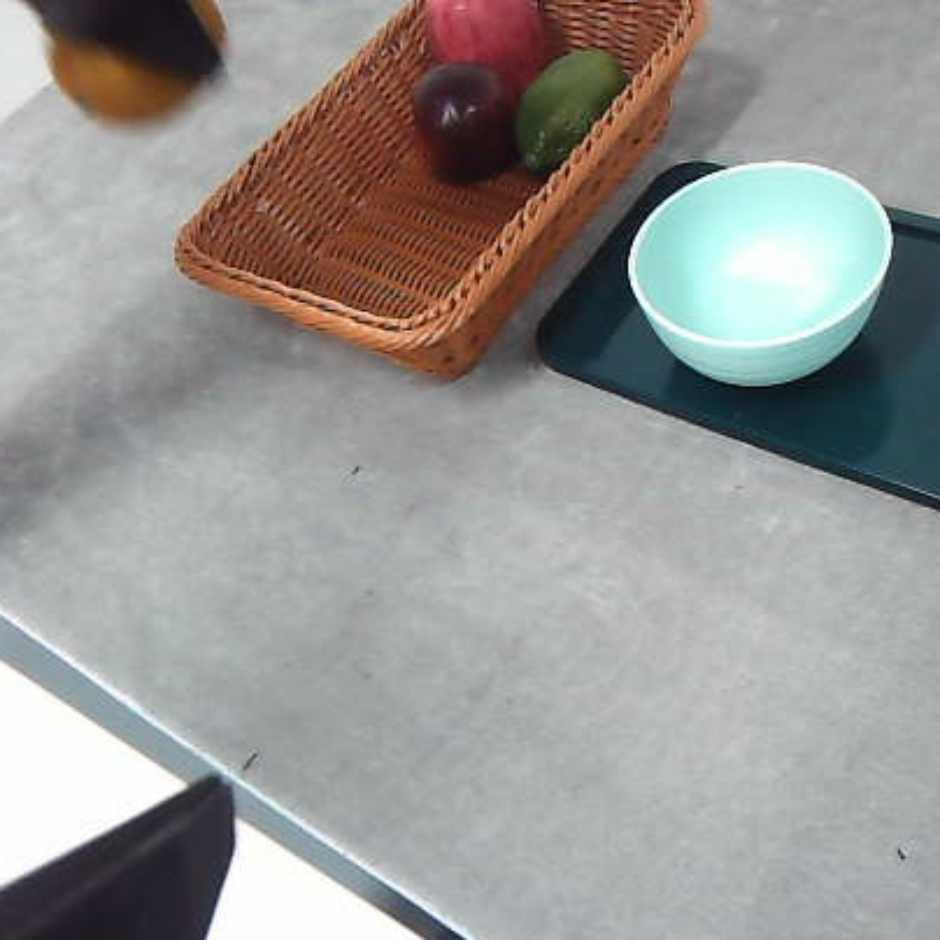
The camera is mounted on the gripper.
(1) What's bigger in reality, the green fruit located at (x=566, y=98) or the bowl located at (x=757, y=268)?
[A] the green fruit
[B] the bowl
Solution: [B]
(2) Consider the red fruit located at (x=515, y=52). Is the wicker basket located at (x=333, y=231) to its right or its left in the image?
[A] right
[B] left
Solution: [B]
(3) From what you can see, is the dark purple fruit located at (x=464, y=103) narrow enough to fit between fingers opened to 4 cm?
[A] No
[B] Yes
Solution: [A]
